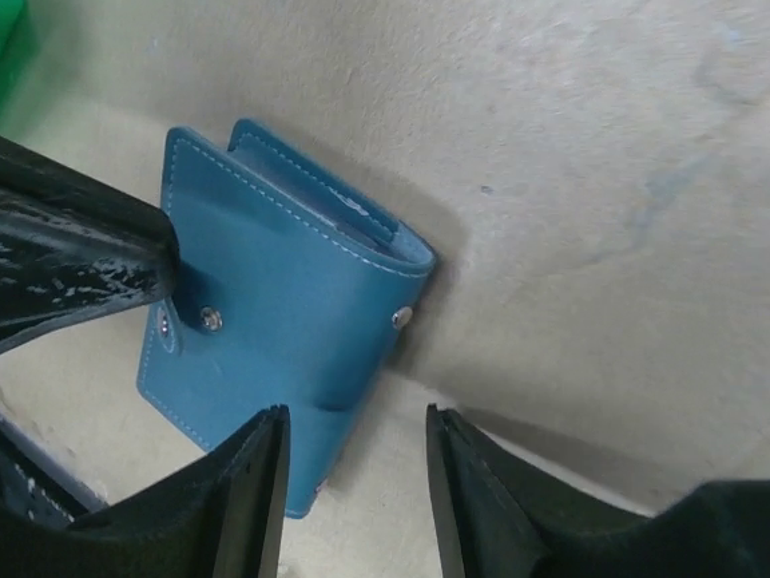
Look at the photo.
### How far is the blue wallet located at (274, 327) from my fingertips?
~1.2 in

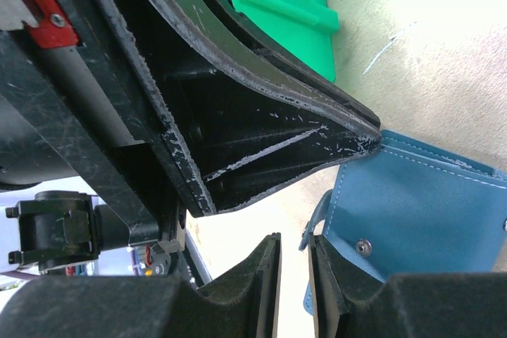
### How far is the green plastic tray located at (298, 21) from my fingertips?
~4.2 in

